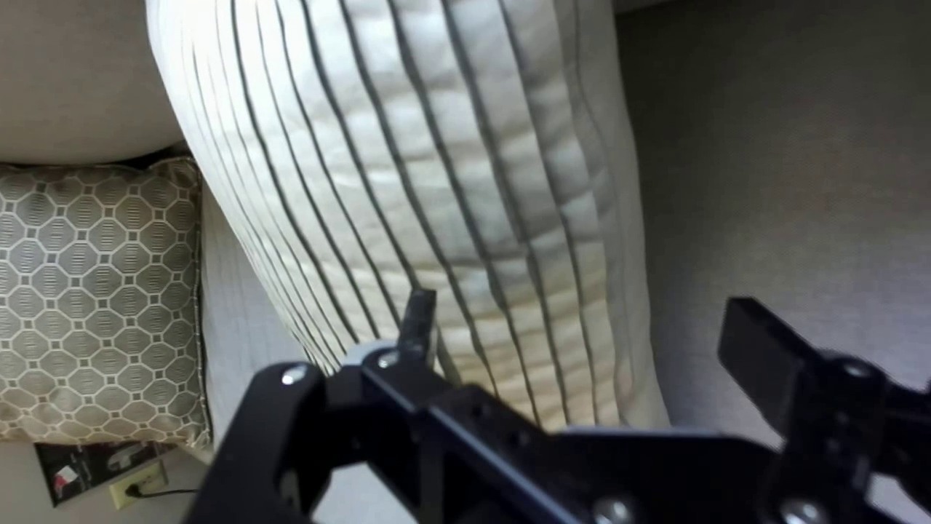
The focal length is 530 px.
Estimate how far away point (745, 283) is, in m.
0.316
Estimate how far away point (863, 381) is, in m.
0.110
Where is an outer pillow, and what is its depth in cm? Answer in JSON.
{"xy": [98, 223], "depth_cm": 79.6}
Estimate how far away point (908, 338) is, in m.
0.272
